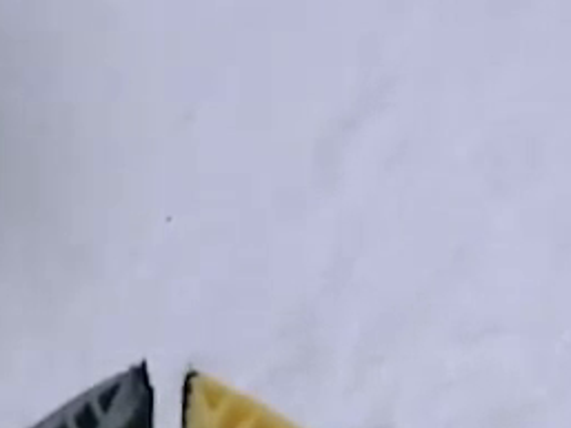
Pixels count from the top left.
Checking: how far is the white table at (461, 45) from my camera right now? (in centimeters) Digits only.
24.6
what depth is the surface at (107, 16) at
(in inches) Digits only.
9.1
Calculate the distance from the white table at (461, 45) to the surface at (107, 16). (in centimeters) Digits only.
8.5
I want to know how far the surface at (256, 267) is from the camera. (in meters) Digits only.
0.223
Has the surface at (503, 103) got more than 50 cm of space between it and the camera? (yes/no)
no
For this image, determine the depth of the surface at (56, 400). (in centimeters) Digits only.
20.6
